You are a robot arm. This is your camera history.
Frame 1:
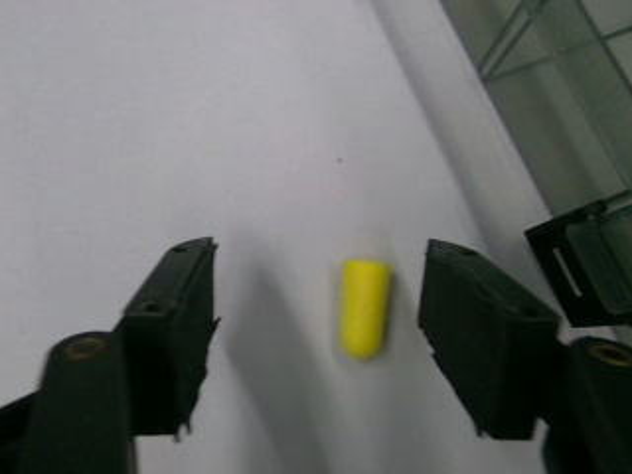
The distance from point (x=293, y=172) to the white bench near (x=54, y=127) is 7.6 centimeters.
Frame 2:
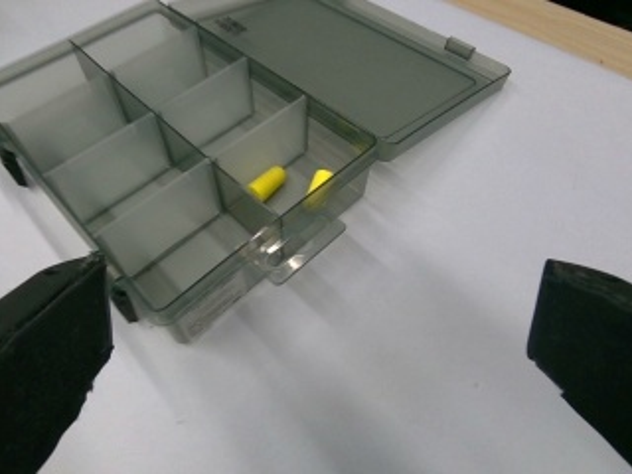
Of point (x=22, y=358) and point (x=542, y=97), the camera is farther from point (x=542, y=97).
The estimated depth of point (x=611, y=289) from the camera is 7.6 centimeters.
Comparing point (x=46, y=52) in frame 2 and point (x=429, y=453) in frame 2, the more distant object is point (x=46, y=52) in frame 2.
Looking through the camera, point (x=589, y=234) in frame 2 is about 23.0 centimeters away.
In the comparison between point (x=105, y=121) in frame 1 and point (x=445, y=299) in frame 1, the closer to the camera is point (x=445, y=299) in frame 1.
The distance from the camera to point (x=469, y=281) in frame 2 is 21.5 centimeters.
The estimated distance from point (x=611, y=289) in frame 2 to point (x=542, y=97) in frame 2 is 25.3 centimeters.
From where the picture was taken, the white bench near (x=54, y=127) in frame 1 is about 12.6 centimeters away.
